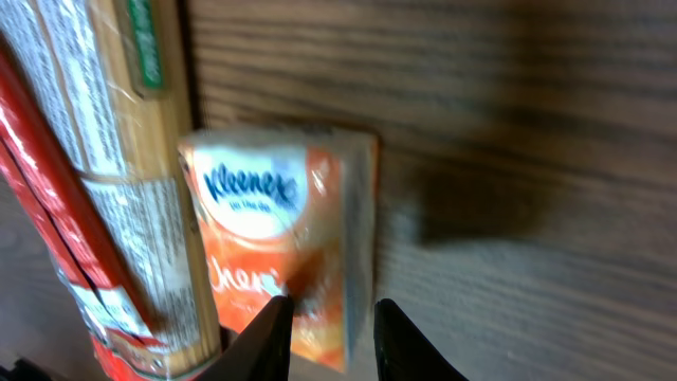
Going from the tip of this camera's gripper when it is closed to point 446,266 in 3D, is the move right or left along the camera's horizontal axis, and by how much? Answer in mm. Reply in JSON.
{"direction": "right", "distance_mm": 35}

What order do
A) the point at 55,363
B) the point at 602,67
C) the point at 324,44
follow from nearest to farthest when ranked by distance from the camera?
the point at 602,67 < the point at 324,44 < the point at 55,363

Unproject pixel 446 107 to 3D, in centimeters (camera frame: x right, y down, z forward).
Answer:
(2.9, -2.1, 8.8)

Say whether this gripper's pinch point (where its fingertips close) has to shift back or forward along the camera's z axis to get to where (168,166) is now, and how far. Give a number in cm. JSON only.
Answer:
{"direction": "forward", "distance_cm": 1.8}

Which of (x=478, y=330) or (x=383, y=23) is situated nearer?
(x=383, y=23)

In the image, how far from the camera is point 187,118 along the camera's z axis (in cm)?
11.6

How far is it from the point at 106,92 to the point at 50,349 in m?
0.330

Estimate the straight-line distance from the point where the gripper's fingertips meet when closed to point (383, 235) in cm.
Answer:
3.0

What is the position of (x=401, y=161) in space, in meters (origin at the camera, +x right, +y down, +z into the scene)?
(0.019, -0.008, 0.099)

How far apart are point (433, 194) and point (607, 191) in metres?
0.041

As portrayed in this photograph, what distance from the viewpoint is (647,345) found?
0.092m

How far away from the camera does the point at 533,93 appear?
79 mm

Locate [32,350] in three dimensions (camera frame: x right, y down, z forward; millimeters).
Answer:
(-290, 154, 325)

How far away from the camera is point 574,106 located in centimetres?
7.7

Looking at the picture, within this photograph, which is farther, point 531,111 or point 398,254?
point 398,254

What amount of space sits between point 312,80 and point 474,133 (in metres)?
0.047

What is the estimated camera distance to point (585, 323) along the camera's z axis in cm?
9.6

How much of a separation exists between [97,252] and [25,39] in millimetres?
66

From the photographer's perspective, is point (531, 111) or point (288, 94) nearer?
point (531, 111)

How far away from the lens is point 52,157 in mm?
105

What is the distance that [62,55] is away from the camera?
0.300 ft

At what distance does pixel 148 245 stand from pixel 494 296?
116 millimetres

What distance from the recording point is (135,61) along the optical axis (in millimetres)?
96

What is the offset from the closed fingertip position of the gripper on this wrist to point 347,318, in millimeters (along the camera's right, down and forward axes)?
(4, 4, 8)

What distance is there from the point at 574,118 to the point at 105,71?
0.396 ft

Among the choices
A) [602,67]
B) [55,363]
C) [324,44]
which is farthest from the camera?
[55,363]

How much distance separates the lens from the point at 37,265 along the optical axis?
0.782 ft
